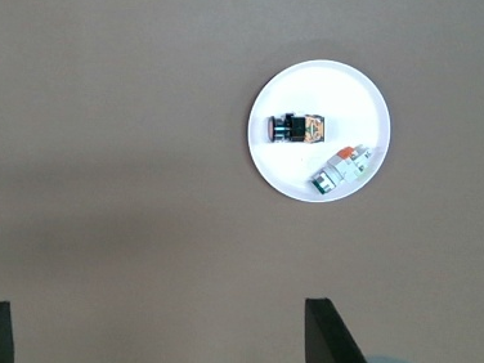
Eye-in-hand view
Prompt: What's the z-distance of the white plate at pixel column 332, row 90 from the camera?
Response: I'd say 0.648 metres.

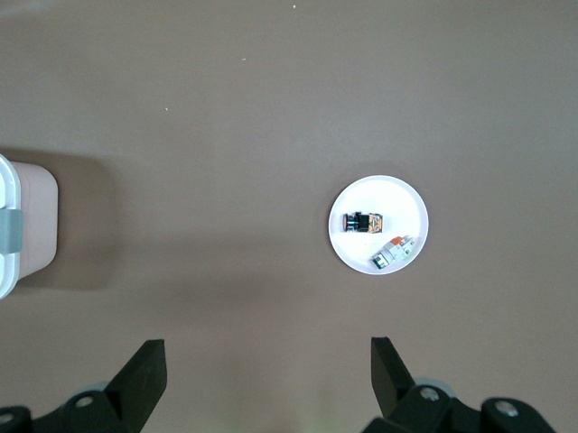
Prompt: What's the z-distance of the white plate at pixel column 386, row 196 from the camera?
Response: I'd say 0.649 metres.

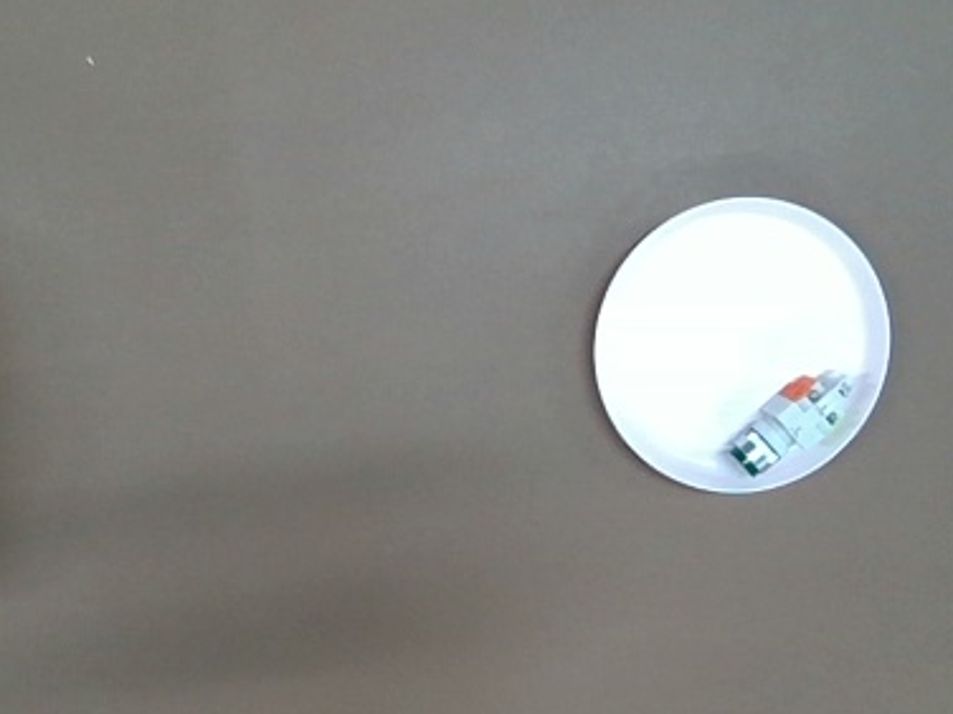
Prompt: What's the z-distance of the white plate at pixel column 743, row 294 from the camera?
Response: I'd say 0.618 metres.

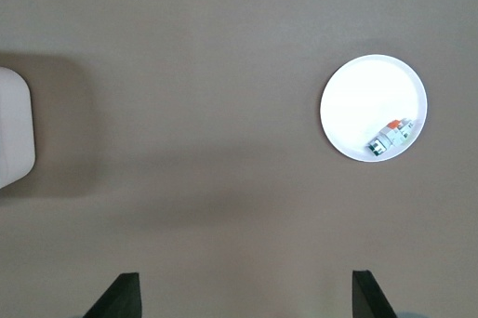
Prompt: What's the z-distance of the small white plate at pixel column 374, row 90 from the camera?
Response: I'd say 0.624 metres.

